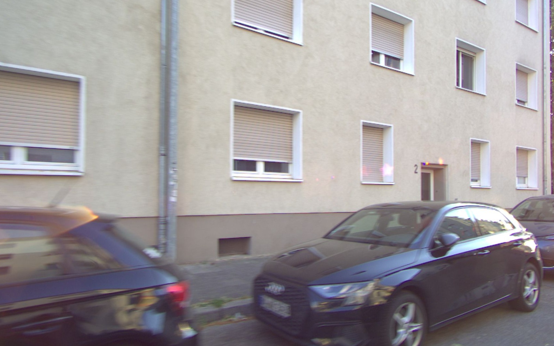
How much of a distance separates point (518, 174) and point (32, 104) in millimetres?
16584

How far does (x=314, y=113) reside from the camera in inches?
323

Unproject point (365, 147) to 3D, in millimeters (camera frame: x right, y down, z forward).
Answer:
(2446, -666, 9517)

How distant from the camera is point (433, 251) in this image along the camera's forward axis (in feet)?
11.7

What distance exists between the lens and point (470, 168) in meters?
12.4

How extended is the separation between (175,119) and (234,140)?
4.65ft

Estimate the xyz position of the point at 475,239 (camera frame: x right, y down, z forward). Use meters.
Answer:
(2.34, 0.76, 4.07)

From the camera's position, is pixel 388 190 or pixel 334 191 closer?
pixel 334 191

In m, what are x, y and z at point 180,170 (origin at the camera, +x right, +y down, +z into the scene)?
(-1.83, -0.05, 6.37)

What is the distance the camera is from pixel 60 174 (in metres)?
5.42

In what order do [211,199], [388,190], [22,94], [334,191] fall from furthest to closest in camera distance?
[388,190] → [334,191] → [211,199] → [22,94]

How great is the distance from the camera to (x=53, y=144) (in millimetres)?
5492

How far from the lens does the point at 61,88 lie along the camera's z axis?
5.65 metres

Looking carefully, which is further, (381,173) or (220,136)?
(381,173)

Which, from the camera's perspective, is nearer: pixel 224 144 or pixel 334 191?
pixel 224 144

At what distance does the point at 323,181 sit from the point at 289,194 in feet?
3.44

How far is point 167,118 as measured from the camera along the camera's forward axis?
20.3 ft

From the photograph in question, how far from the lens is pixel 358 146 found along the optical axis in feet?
29.2

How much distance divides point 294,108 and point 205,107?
84.8 inches

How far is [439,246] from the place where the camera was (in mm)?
3537

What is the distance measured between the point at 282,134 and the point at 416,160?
4.58 meters

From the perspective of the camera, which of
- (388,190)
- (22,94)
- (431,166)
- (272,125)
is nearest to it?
(22,94)

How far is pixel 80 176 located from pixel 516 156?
51.5 feet
